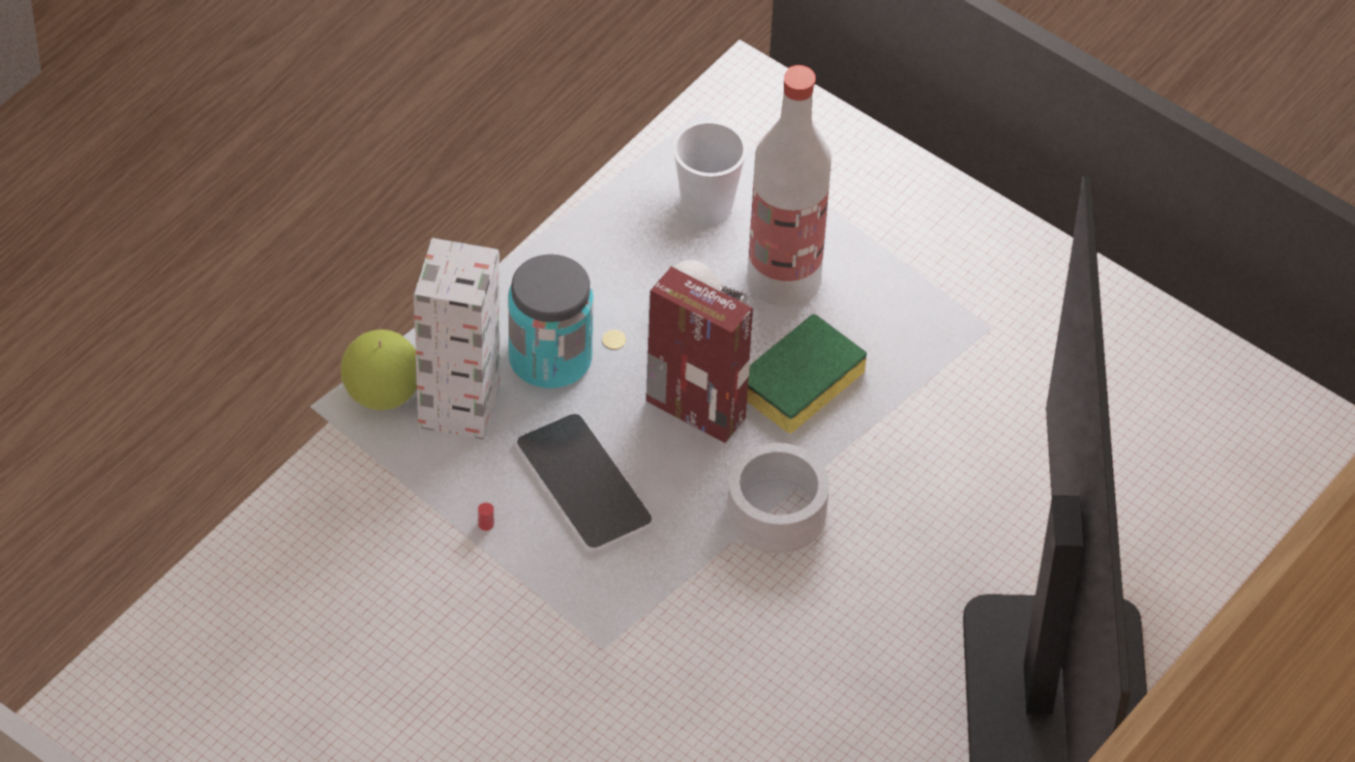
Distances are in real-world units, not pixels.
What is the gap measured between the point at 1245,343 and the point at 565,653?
0.78 m

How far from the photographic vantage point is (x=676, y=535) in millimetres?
3959

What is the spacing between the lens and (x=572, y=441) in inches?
158.06

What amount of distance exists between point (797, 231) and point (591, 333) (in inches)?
8.90

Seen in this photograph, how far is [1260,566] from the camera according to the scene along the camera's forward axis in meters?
3.25

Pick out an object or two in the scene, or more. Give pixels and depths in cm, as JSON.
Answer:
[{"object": "phone", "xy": [584, 483], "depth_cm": 398.4}, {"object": "cap", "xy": [486, 516], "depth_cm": 393.8}]

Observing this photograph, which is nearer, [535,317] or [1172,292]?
[535,317]

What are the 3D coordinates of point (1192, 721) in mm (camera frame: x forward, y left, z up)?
(3251, -407, -270)

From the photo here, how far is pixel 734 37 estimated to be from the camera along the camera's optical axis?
5.59 metres

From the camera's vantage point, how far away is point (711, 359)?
394.0 cm

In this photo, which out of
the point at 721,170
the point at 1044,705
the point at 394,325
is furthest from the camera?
the point at 394,325

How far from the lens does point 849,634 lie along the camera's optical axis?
12.774 ft

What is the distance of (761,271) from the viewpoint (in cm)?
410.8

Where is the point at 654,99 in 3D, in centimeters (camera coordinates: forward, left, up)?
(551.6, 3.1, 37.8)

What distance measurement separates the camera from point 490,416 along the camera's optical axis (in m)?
4.04

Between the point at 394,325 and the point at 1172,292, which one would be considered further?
the point at 394,325

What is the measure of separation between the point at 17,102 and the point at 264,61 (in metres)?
0.33

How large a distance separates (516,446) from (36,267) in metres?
1.48
